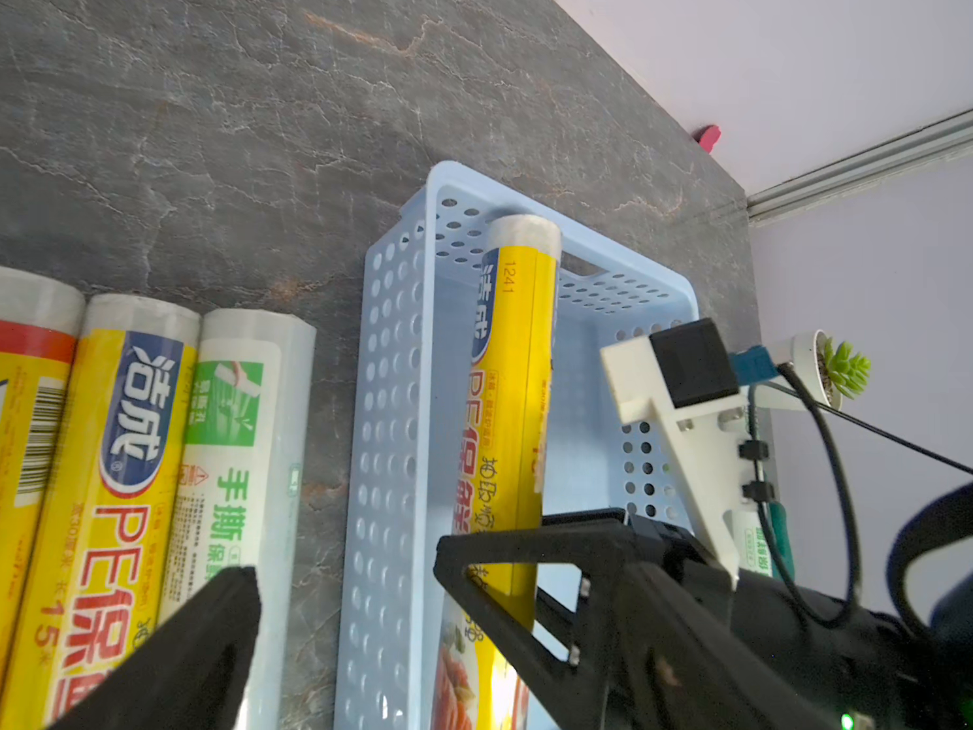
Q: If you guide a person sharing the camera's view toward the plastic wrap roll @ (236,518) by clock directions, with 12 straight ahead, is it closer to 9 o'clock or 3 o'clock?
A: 9 o'clock
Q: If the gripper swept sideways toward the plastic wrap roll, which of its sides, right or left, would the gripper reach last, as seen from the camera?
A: left
